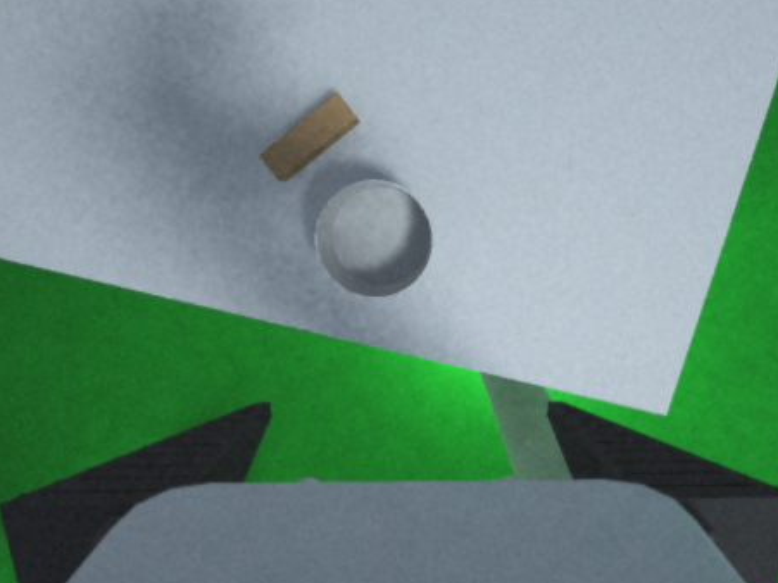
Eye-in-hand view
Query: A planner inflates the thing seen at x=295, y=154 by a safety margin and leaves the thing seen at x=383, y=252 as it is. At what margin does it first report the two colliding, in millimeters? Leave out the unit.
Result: 40
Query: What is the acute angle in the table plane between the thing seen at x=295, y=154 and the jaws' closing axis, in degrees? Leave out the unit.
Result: 38
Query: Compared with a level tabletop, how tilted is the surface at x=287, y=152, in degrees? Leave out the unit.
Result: 0
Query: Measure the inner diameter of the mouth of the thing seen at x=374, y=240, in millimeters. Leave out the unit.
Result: 83
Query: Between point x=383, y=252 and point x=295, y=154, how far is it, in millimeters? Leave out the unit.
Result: 103
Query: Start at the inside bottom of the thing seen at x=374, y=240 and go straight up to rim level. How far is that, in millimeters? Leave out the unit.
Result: 46
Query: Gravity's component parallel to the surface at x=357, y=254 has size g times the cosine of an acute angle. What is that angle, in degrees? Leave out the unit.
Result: 90
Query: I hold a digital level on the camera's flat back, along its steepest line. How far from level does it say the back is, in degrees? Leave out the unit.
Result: 12
